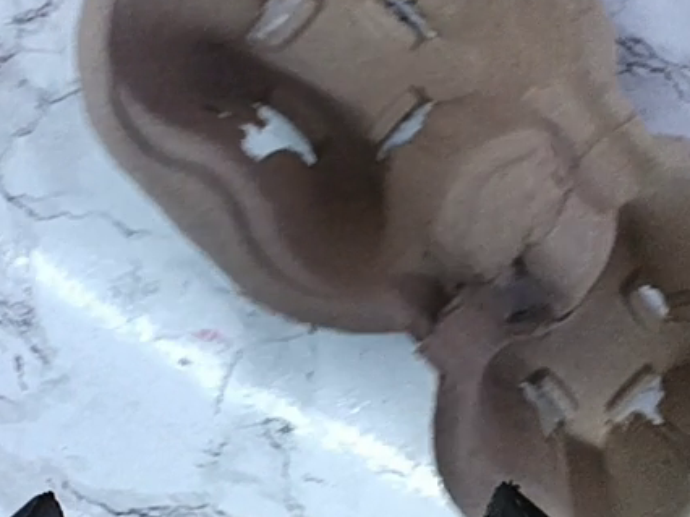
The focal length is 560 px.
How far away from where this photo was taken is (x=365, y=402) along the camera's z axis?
0.523 ft

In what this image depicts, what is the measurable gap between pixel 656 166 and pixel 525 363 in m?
0.069

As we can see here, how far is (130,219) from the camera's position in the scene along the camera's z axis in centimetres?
15.3

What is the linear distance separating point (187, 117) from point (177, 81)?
0.013 m

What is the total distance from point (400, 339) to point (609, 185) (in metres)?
0.072

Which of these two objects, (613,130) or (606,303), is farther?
(606,303)

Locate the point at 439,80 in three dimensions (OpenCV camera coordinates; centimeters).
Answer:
(2.6, -4.8, 14.5)

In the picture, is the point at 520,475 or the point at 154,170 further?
the point at 520,475

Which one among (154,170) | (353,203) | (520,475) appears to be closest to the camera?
(154,170)

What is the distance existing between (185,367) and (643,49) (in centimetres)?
16.6

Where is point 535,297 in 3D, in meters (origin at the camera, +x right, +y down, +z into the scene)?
(0.040, 0.008, 0.113)

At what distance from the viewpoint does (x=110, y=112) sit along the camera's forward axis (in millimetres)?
100

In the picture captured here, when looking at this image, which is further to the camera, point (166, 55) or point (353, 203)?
point (353, 203)

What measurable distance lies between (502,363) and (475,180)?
0.064 metres

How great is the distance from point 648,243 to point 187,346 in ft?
0.440

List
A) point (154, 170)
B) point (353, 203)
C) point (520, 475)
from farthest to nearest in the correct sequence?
1. point (353, 203)
2. point (520, 475)
3. point (154, 170)

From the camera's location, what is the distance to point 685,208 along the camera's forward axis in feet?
0.381

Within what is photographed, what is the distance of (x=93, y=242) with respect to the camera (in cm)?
15.4

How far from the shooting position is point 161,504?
167mm

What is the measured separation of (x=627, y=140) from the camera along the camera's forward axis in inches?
4.28

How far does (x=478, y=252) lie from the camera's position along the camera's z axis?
0.108 meters

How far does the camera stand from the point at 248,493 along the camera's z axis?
165 mm

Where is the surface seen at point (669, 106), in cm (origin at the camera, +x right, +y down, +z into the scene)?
(9.8, -4.4, 14.5)
